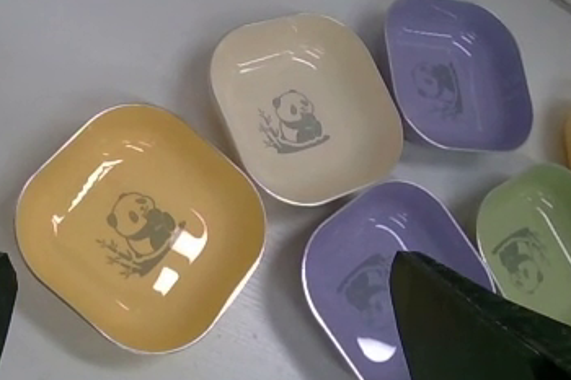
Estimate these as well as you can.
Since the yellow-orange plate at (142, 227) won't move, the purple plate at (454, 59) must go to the left in the image to meet it.
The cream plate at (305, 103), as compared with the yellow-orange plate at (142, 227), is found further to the right in the image.
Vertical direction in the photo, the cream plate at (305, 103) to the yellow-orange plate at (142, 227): down.
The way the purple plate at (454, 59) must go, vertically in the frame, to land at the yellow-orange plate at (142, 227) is down.
